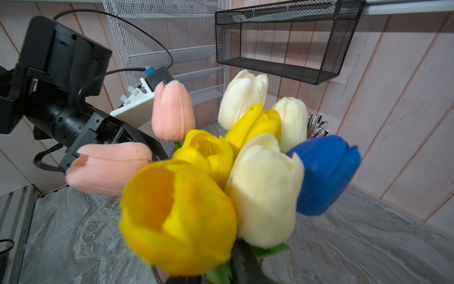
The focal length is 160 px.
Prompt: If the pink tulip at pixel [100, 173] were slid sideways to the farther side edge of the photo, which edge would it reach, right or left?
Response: right

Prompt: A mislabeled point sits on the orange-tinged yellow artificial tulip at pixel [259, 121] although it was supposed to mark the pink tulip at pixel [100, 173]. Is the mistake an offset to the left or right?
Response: right

